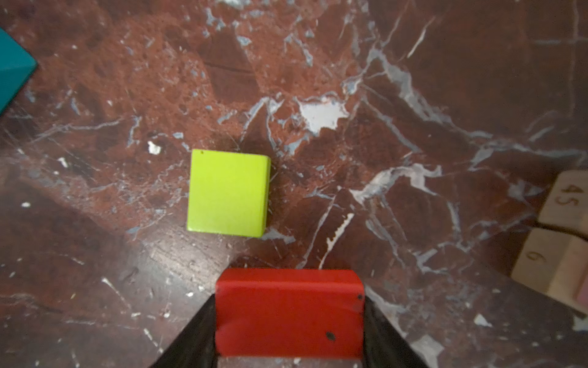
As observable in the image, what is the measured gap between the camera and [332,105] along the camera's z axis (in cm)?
9.5

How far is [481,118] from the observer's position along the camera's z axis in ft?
0.31

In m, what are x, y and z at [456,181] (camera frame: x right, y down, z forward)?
(0.079, -0.002, 0.097)

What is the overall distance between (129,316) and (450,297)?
0.503ft

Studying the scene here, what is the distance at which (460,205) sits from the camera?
0.10m

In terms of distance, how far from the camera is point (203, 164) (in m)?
0.08

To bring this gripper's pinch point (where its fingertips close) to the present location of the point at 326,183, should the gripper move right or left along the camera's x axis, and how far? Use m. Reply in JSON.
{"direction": "right", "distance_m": 0.019}

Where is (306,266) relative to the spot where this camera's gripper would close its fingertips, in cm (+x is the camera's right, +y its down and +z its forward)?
(1.0, -1.5, 0.3)

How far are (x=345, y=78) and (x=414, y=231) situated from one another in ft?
0.24

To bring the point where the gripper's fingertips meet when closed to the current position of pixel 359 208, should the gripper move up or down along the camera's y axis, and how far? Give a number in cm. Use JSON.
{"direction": "up", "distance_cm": 4.0}

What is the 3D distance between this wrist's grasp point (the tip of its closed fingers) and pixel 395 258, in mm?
56

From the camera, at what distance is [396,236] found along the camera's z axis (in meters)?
0.10

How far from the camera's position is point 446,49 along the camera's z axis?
9.4 centimetres

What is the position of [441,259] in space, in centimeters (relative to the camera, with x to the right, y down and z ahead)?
(7.3, 3.3, 9.8)

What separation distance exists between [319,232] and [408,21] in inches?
3.86

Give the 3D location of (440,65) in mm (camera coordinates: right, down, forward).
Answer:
(70, -51, 94)

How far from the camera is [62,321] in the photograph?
99 mm

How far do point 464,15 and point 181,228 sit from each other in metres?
0.16

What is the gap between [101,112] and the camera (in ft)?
0.31

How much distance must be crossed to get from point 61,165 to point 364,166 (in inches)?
5.52

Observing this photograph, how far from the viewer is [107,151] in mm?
95

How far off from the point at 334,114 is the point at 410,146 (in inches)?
1.48
